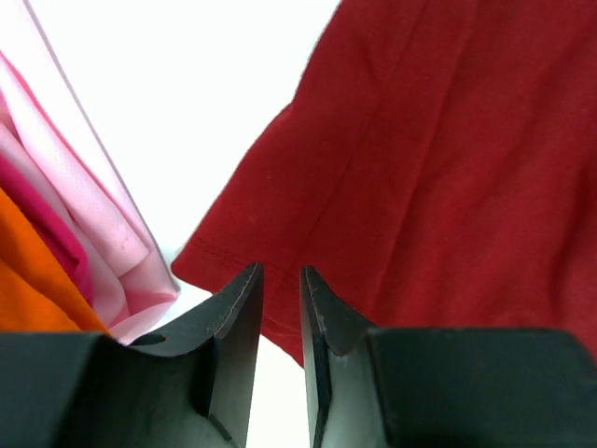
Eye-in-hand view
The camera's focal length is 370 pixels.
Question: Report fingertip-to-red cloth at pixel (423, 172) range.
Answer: About 7.0 cm straight-line.

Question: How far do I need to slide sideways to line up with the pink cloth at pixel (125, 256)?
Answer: It comes to 7.3 cm left.

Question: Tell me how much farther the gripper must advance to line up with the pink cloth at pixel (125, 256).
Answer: 1.6 cm more.

